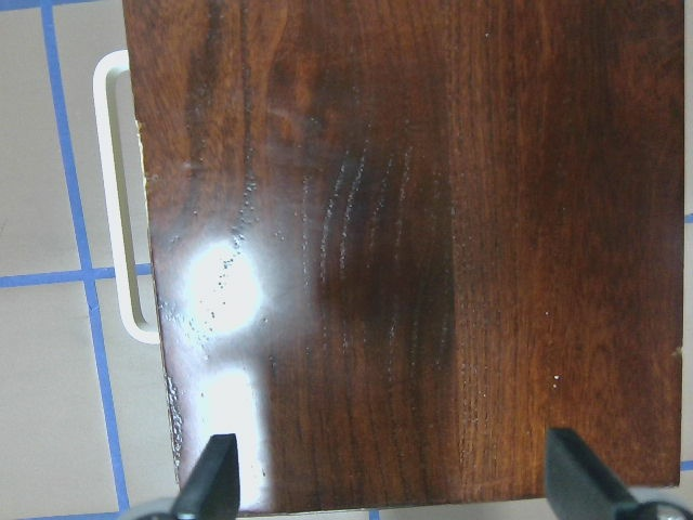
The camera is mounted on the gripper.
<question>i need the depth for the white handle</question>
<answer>Approximately 279mm.</answer>
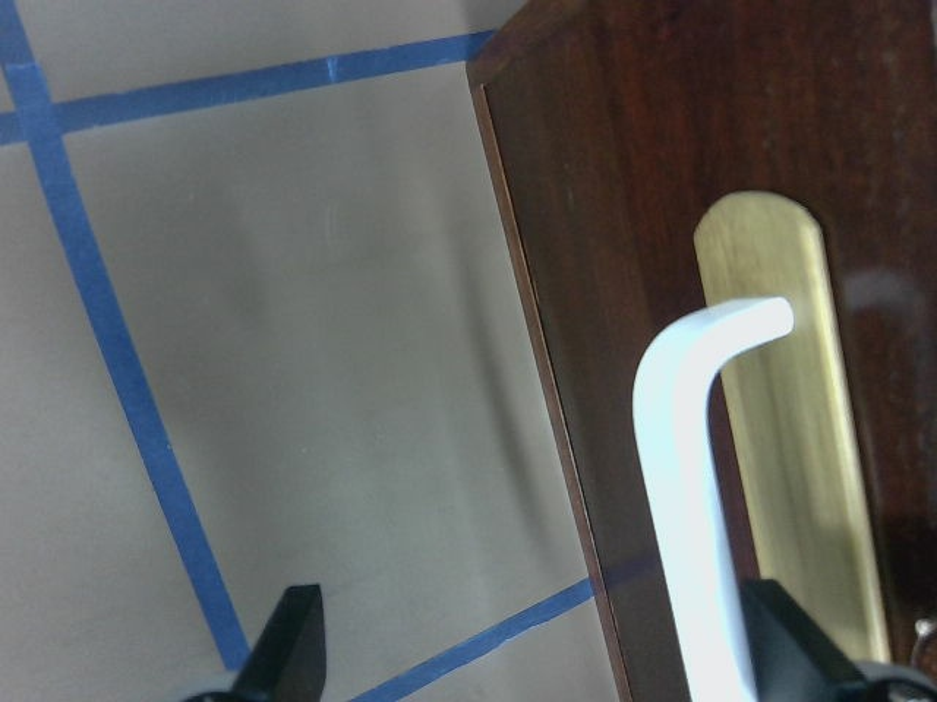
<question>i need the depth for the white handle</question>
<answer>Approximately 132mm.</answer>
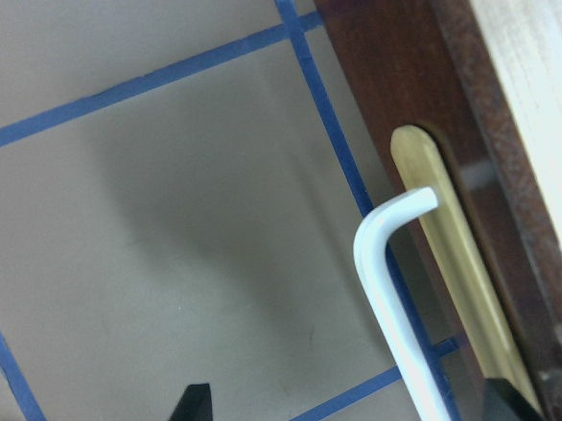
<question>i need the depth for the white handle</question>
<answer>Approximately 142mm.</answer>
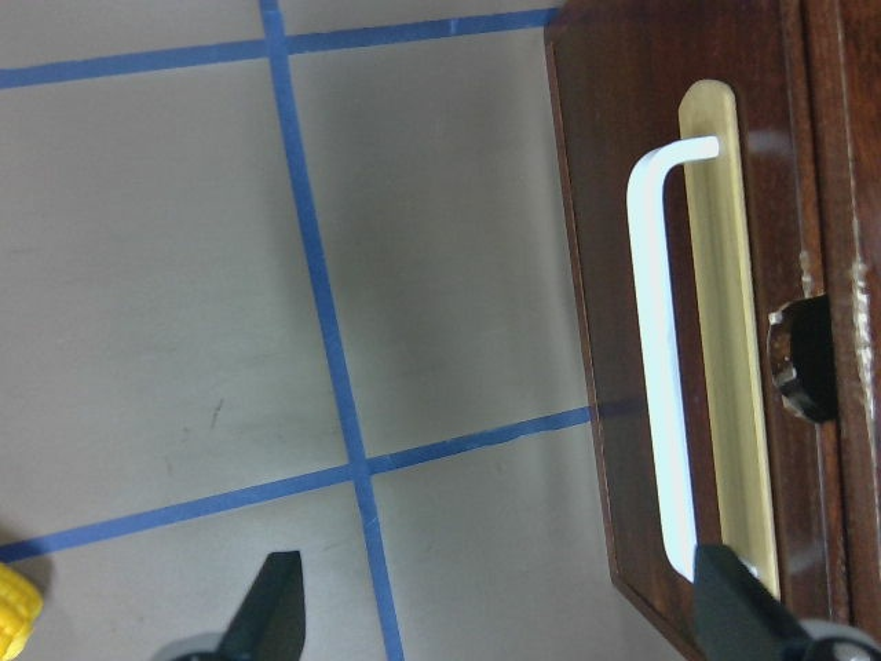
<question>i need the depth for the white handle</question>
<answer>Approximately 219mm.</answer>
